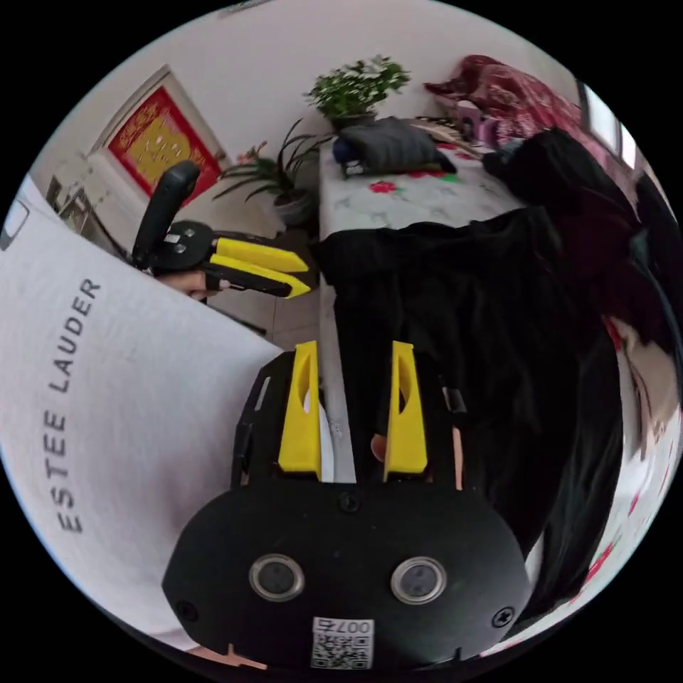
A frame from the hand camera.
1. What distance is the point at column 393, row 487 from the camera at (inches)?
1.9
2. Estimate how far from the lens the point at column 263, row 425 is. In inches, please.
2.8
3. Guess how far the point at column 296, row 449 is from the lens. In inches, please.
2.5
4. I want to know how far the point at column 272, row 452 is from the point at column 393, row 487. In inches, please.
1.7
